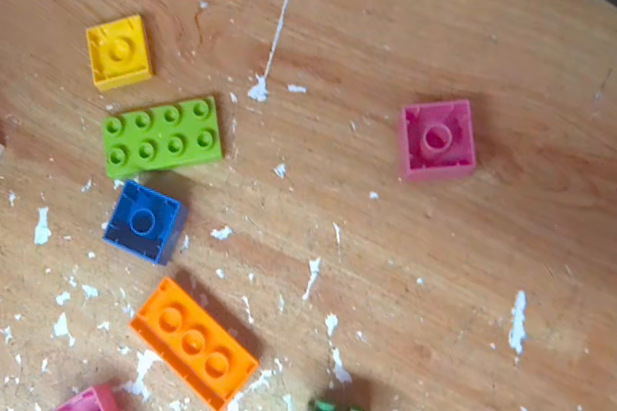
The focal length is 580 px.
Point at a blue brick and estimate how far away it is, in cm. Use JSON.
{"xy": [149, 216], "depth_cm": 30.4}
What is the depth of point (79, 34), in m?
0.34
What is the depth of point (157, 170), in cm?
32.0
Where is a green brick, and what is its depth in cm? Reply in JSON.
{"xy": [166, 136], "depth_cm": 31.4}
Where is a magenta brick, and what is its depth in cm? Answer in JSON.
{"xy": [436, 125], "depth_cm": 28.4}
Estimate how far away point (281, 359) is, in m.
0.30
